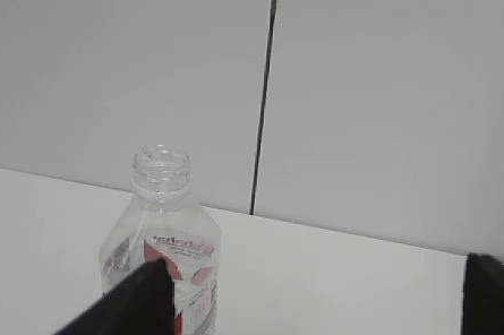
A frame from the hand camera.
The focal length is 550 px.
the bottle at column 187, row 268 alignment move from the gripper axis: left by 6.9 centimetres, down by 10.0 centimetres
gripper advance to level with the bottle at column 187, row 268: 16.2 centimetres
